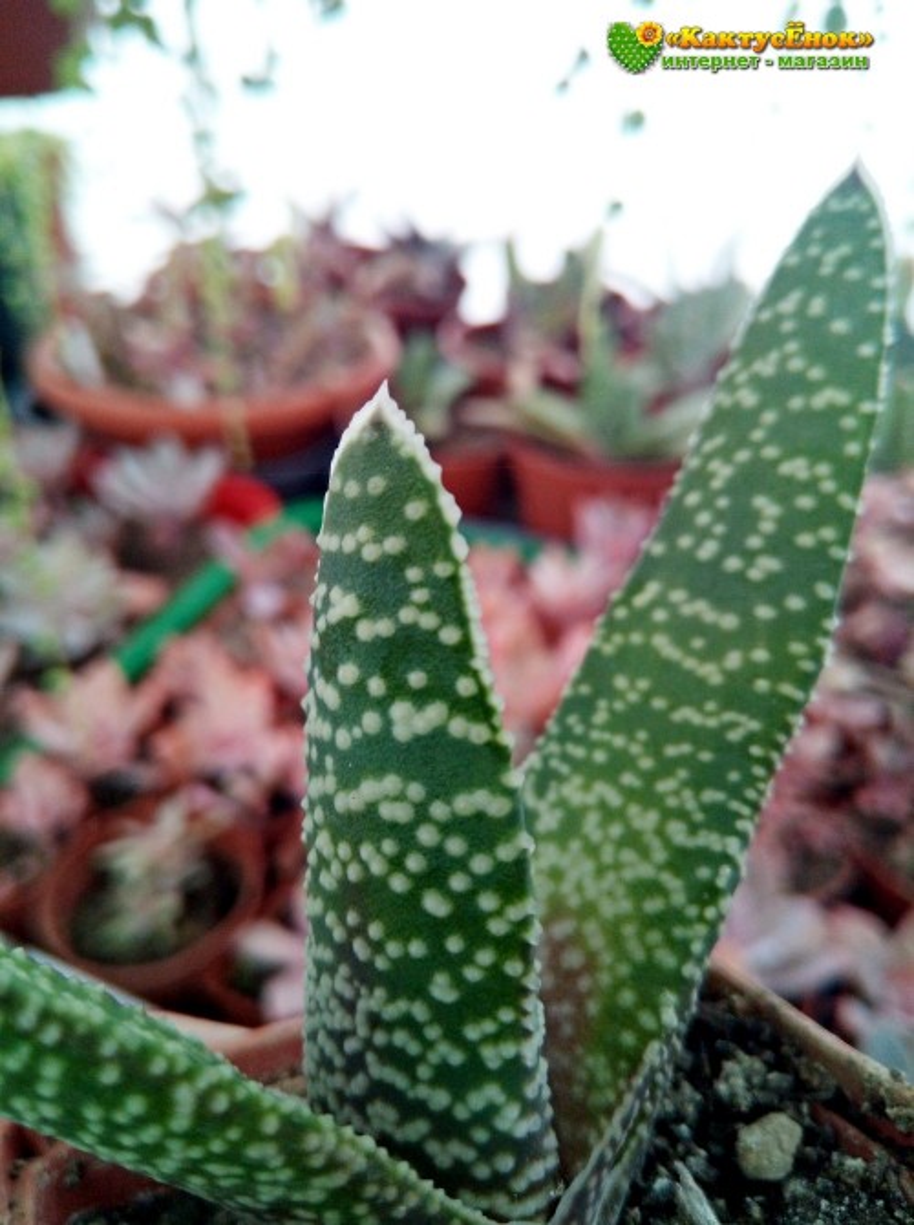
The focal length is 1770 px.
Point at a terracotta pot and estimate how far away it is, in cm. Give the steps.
Location: (218, 415)
Endpoints: (46, 404), (375, 390)
Apparent span = sqrt((375 - 46)**2 + (404 - 390)**2) = 329 px
Physical span ~ 14.5 cm
Depth = focal length * physical span / apparent span = 1770 * 14.5 / 329 = 78.0 cm
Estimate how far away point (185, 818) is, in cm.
59.5
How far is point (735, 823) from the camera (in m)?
0.40
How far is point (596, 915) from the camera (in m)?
0.40
